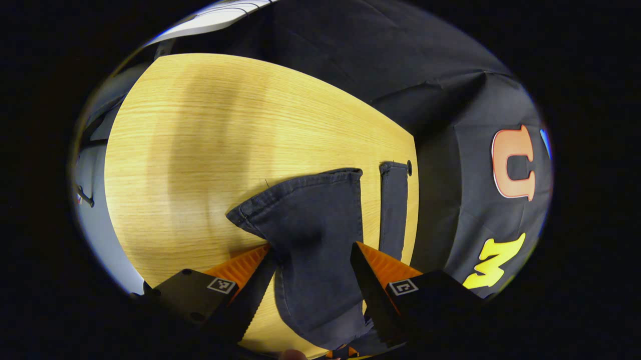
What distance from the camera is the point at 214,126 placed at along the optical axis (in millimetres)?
98

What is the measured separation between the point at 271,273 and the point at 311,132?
0.163m

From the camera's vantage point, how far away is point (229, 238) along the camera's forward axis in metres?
0.106

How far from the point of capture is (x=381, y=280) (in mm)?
74

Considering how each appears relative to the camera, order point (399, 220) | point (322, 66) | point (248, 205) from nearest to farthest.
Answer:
point (248, 205) → point (399, 220) → point (322, 66)

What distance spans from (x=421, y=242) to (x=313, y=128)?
64.2 cm

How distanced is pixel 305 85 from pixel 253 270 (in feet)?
0.711

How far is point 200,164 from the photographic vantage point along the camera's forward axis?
0.305 feet

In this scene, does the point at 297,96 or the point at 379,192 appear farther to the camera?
the point at 379,192

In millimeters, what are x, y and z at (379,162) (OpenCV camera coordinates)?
(108, -46, 273)

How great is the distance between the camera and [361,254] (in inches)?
4.57

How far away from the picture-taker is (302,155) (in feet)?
0.517

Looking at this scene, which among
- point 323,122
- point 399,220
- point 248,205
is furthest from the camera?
point 399,220

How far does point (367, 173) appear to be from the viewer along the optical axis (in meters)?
0.241

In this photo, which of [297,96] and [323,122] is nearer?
[297,96]

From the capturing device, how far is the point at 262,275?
9.4cm

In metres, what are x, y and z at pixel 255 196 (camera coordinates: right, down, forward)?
(-0.050, 0.011, 0.117)

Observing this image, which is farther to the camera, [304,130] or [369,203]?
[369,203]

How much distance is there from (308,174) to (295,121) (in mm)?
65

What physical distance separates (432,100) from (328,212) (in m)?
0.611

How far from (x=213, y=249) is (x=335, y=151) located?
0.570 feet

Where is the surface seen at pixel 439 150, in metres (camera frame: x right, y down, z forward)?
(0.422, -0.135, 0.437)

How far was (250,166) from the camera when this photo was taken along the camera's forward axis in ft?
0.396
